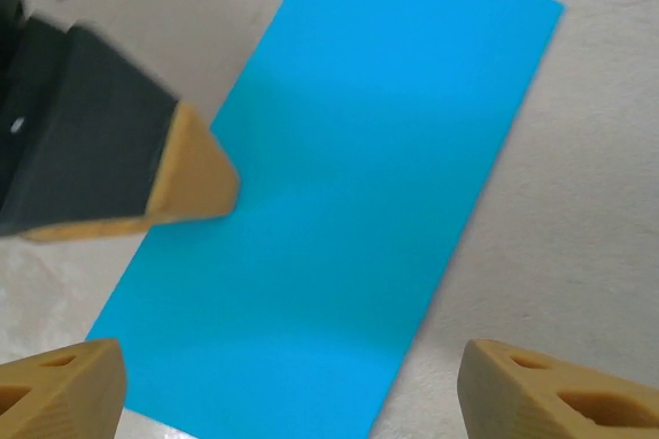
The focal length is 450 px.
What left-right shift would put the TCP in line with the teal paper sheet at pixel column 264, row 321?
Left 1 cm
